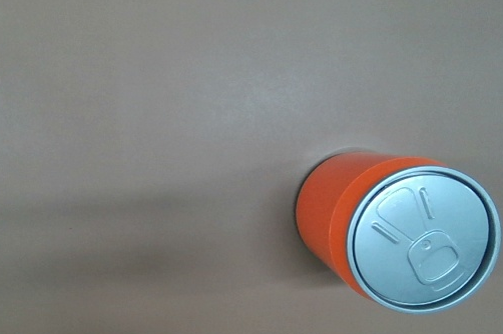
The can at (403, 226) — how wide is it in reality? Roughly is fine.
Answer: 16 cm
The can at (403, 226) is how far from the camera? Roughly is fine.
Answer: 42 cm
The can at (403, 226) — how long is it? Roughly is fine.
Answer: 25 cm
